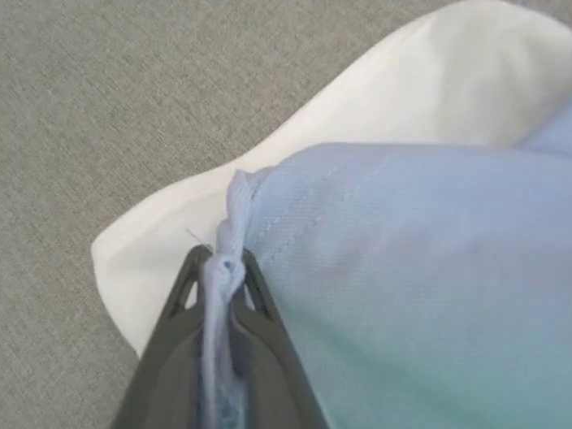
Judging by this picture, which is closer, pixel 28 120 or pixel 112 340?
pixel 112 340

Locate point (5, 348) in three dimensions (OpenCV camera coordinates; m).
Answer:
(-0.116, 0.057, 0.148)

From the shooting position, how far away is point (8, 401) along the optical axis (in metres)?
0.143

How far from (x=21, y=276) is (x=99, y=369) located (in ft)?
0.174

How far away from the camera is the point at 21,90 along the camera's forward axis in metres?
0.167

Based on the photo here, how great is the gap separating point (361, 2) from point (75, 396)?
195 mm

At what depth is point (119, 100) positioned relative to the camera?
164 mm

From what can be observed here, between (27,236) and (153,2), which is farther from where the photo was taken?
(153,2)

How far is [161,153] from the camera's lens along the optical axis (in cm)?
15.8

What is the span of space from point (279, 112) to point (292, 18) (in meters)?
0.043

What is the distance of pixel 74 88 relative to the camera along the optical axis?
0.166 m

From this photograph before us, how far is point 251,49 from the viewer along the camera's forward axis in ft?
0.551

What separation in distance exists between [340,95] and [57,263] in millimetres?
132

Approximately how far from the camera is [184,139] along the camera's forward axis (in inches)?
6.28

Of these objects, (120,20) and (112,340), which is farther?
(120,20)

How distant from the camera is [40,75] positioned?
168 millimetres

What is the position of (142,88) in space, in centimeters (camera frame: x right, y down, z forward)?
(-6.1, -5.4, 16.5)

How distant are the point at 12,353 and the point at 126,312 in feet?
0.213

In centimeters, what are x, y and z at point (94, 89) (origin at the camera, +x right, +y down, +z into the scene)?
(-8.3, -5.5, 16.6)

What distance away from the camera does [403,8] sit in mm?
172
